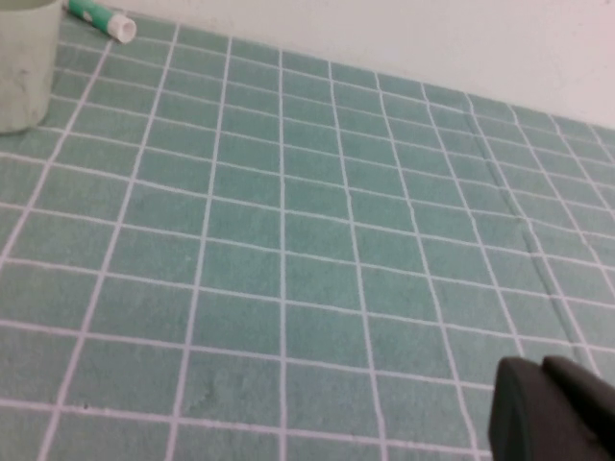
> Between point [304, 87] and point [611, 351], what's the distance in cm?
33.1 cm
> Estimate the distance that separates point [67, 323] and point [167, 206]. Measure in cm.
10.6 cm
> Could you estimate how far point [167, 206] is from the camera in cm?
36.2 cm
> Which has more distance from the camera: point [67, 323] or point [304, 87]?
point [304, 87]
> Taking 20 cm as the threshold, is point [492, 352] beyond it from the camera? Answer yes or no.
yes
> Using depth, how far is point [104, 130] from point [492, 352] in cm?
29.5 cm
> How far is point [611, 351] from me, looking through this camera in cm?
38.4 cm
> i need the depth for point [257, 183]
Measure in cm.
40.7 cm
